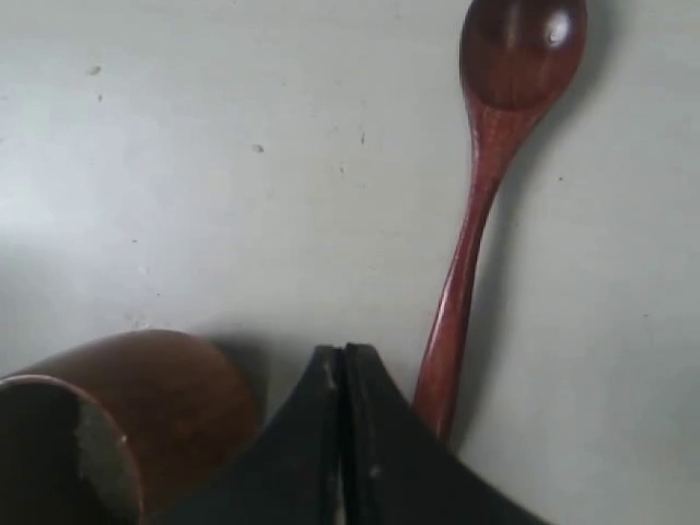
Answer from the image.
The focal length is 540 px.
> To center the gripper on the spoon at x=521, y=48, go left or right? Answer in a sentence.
Relative to my fingers, the spoon at x=521, y=48 is on my right.
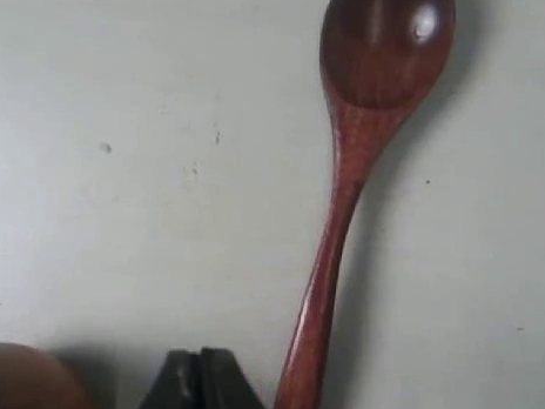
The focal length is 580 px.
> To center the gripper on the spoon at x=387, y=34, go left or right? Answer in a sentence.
Relative to my fingers, the spoon at x=387, y=34 is on my right.
